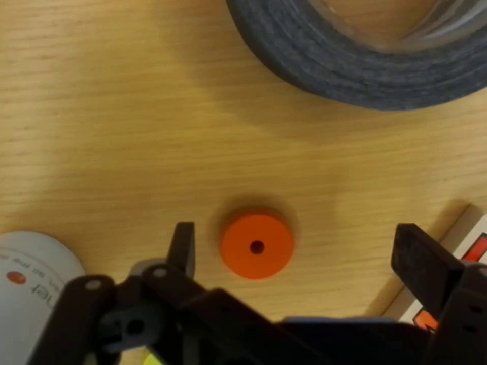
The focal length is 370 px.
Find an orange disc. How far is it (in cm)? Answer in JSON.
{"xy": [257, 233], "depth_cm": 18.4}
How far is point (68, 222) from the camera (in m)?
0.192
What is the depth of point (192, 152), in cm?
18.1
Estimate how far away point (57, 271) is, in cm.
17.6
